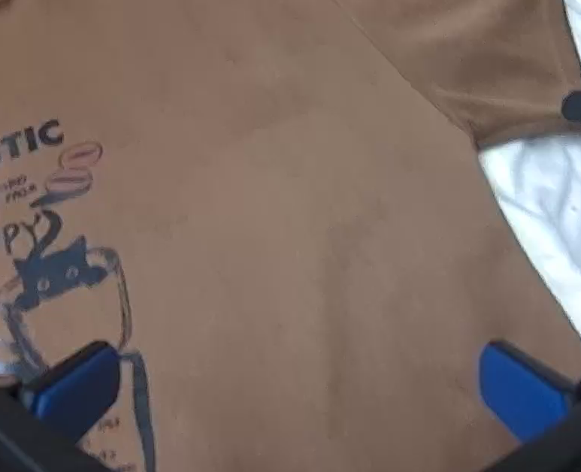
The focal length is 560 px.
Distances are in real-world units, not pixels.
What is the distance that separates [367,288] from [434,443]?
0.235ft

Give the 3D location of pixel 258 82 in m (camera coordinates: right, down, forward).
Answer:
(-0.017, -0.081, 0.287)

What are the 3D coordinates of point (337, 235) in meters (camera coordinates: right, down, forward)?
(0.021, 0.000, 0.246)

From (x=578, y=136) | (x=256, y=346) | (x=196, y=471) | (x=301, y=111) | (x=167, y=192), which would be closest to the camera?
(x=196, y=471)

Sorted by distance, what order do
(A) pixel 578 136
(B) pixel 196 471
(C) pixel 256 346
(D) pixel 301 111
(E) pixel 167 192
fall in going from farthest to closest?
(A) pixel 578 136
(D) pixel 301 111
(E) pixel 167 192
(C) pixel 256 346
(B) pixel 196 471

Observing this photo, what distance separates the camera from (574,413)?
8.3 centimetres

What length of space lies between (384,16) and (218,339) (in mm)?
233

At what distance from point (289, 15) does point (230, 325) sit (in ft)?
0.651

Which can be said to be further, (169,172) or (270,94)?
(270,94)

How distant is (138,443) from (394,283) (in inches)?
4.95

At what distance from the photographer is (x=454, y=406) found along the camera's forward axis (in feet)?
0.700

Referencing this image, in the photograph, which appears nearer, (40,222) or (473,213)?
(40,222)

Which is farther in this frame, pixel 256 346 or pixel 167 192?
pixel 167 192

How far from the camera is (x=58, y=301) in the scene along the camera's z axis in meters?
0.213

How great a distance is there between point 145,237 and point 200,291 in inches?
1.37

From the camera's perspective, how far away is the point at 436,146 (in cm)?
28.1

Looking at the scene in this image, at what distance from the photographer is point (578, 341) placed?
24.0cm

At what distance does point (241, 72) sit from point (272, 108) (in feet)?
0.098

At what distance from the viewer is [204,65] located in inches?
11.34

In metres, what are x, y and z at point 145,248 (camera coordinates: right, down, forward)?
(-0.061, 0.006, 0.230)

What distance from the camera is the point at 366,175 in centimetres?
26.4

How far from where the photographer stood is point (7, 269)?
21.6cm

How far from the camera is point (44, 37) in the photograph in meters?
0.283
